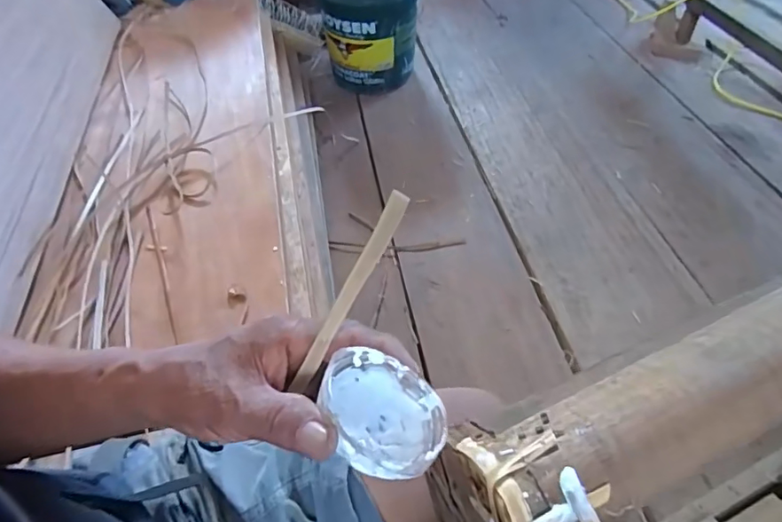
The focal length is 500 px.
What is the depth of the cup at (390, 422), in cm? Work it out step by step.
Endpoints: (377, 349), (377, 479)
Physical size ~ 6.4 cm
Apparent size = 479 - 349 = 130 px
Distance = focal length * physical size / apparent size = 500 * 6.4 / 130 = 24.6 cm
